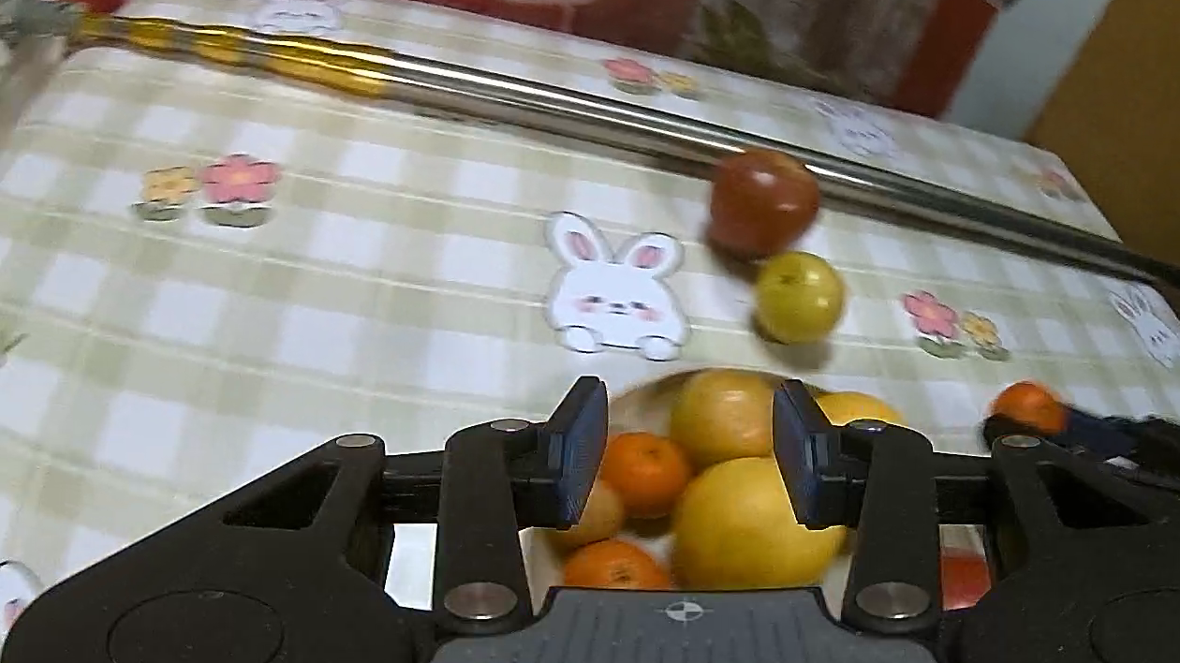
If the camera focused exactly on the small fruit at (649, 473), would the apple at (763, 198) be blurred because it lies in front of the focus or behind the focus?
Behind the focus
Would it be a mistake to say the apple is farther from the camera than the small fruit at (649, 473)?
No
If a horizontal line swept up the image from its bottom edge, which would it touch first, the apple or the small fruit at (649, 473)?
The small fruit
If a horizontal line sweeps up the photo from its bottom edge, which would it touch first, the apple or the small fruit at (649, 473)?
The small fruit
